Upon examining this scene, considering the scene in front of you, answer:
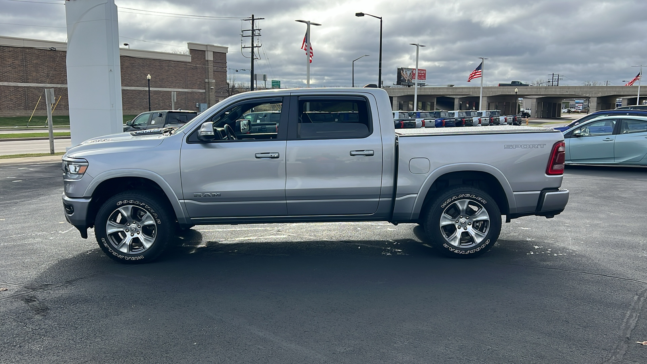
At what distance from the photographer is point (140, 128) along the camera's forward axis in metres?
21.1

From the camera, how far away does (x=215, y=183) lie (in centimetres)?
594

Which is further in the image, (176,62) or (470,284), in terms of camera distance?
(176,62)

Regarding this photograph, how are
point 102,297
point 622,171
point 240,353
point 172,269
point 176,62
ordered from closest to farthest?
point 240,353
point 102,297
point 172,269
point 622,171
point 176,62

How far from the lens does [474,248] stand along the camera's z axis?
6.21m

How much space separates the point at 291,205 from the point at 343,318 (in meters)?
1.91

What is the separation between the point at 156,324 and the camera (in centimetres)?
433

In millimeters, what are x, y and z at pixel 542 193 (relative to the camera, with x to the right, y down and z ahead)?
(2672, 136, 6219)

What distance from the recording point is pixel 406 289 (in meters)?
5.19

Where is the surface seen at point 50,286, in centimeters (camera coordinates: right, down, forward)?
(-283, 109, 527)

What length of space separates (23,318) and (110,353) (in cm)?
123

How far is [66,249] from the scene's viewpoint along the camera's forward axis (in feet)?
22.1

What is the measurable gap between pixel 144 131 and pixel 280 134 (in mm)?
2263

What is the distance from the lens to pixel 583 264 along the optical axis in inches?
237

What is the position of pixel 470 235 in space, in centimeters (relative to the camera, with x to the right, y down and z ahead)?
(180, 66, 623)

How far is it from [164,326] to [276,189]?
7.16ft

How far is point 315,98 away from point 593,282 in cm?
369

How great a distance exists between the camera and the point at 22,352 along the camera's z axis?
382 centimetres

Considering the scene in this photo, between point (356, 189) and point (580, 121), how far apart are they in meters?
15.0

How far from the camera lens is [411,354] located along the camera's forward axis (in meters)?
3.78

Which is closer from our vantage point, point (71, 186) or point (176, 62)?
point (71, 186)

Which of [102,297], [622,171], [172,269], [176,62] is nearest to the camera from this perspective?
[102,297]

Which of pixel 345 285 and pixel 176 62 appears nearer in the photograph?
pixel 345 285
